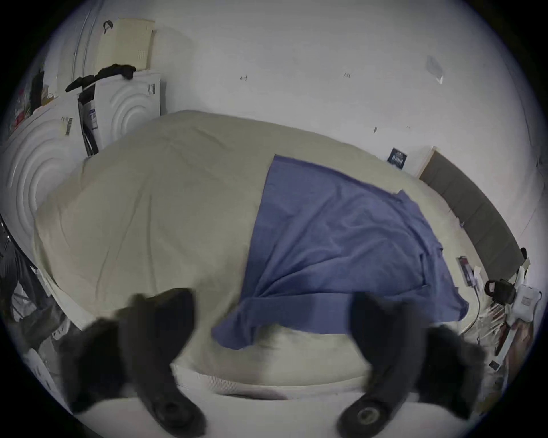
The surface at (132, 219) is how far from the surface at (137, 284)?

Around 15.2 cm, point to point.

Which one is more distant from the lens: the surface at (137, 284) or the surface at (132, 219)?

Farther: the surface at (132, 219)

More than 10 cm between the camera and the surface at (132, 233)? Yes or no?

Yes.

